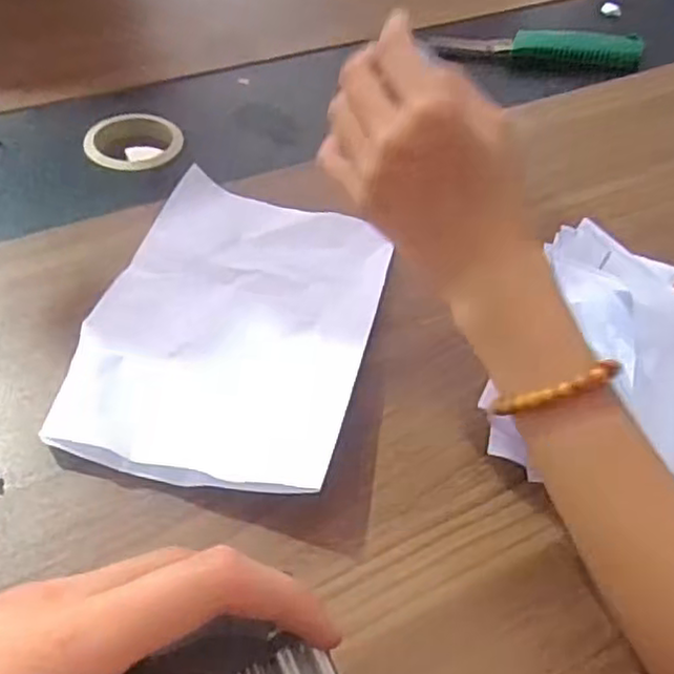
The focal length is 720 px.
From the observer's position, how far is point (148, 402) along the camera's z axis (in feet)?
1.171

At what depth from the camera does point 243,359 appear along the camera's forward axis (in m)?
0.381

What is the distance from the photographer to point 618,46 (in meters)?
0.698

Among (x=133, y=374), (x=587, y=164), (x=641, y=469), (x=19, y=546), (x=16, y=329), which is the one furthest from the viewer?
(x=587, y=164)

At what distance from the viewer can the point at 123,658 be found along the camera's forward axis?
18.2 centimetres

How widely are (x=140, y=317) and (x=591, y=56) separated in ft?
1.734

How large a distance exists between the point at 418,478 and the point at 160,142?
0.335 metres

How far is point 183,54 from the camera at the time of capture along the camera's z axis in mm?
647

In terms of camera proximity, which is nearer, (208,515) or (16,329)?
(208,515)

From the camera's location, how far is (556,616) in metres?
0.315

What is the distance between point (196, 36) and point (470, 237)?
492mm

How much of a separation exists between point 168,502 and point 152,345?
8.3cm

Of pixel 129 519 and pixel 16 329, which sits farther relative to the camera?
pixel 16 329

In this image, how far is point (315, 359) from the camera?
0.385 meters

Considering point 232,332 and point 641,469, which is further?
point 232,332

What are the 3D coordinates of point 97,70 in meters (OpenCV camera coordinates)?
(-0.207, -0.230, 0.620)

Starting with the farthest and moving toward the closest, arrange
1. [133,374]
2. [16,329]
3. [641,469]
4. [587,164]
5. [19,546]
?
[587,164] → [16,329] → [133,374] → [19,546] → [641,469]

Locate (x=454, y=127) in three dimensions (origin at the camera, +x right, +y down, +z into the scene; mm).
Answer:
(47, -85, 291)

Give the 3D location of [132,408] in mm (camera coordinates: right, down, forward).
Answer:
(-101, 35, 354)

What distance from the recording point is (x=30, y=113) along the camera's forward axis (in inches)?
21.87

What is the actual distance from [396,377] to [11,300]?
0.228 metres

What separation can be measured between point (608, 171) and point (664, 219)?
2.70 inches

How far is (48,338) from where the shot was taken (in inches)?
15.64
